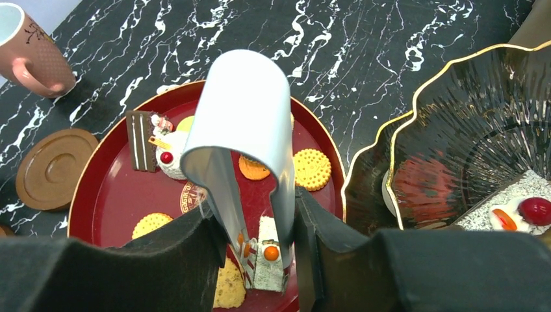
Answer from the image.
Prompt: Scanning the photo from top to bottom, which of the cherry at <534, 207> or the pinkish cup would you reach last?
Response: the cherry

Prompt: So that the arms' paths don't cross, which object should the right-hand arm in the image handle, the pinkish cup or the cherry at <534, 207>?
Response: the cherry

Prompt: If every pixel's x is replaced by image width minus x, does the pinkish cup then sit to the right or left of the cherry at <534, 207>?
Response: right

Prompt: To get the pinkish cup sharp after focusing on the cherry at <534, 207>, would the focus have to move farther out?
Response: yes

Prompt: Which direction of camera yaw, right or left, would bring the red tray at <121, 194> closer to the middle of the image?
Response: left

